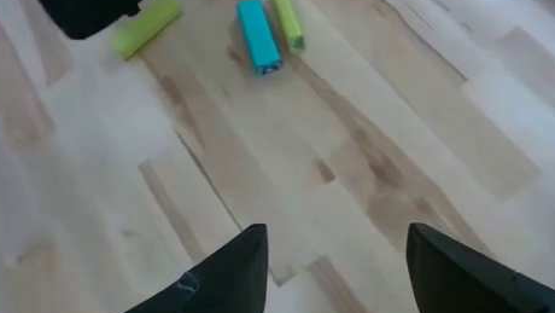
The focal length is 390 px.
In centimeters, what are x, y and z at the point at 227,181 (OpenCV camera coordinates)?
(-4.1, 2.1, 33.1)

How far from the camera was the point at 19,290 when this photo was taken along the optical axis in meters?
0.324

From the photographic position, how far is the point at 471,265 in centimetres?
7.5

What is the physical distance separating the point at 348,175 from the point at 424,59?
0.129 meters

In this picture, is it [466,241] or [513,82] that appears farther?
[513,82]

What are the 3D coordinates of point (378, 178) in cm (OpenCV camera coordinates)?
(8.2, 1.8, 31.2)

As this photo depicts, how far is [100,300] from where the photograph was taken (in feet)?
1.019

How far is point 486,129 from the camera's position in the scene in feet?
1.026

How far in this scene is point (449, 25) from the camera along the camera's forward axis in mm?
355

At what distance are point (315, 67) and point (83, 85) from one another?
22.1cm

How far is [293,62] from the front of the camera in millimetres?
366

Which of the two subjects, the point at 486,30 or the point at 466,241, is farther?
the point at 486,30

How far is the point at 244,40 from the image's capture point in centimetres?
38.3

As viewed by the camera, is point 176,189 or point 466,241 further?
point 176,189

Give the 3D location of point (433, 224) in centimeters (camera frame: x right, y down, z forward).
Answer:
(12.1, 5.2, 29.2)

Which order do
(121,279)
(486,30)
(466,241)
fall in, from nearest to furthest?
(466,241) → (121,279) → (486,30)

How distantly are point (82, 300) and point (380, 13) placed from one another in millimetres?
357

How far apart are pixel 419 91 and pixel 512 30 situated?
10.6 centimetres

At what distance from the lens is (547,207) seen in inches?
11.11

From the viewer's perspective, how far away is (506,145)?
30.5 centimetres

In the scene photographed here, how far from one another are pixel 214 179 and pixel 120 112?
4.52 inches

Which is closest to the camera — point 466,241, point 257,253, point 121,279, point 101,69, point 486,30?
point 257,253
